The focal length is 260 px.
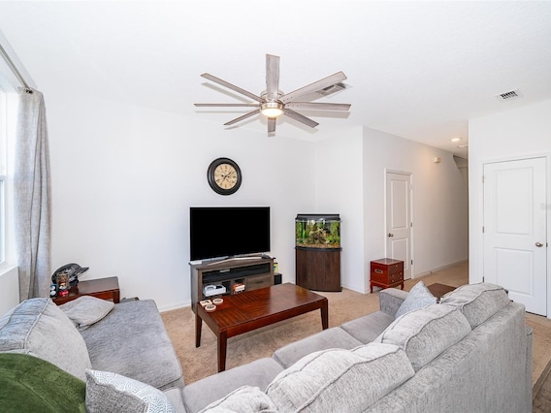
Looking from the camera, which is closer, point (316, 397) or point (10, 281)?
point (316, 397)

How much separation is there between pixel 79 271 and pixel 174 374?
1.94 meters

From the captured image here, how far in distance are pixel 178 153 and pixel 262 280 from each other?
2122 mm

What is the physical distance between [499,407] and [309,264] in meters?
3.09

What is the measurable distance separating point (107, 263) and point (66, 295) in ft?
2.09

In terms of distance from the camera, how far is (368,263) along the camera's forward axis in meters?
4.25

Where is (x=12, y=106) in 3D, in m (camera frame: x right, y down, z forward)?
(-2.37, -0.90, 2.24)

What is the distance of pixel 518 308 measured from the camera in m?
1.55

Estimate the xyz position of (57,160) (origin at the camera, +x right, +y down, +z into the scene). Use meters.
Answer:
(-2.38, -0.50, 2.73)

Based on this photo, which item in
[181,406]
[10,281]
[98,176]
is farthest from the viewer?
[98,176]

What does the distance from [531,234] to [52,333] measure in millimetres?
4852

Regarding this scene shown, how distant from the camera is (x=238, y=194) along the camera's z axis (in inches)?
157

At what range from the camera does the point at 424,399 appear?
0.88m

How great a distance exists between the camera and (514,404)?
1464mm

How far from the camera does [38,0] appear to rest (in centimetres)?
156

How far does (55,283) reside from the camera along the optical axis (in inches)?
97.9

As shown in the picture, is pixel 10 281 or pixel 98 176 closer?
pixel 10 281

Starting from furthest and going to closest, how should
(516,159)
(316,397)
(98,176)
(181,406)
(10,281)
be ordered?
(516,159) > (98,176) > (10,281) > (181,406) > (316,397)

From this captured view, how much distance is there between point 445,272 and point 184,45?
588cm

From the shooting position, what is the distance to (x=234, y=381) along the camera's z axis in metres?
1.32

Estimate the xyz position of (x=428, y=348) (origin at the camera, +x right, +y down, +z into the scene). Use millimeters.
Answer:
(603, 564, 1060)

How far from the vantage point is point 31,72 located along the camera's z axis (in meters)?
2.34

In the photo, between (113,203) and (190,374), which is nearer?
(190,374)
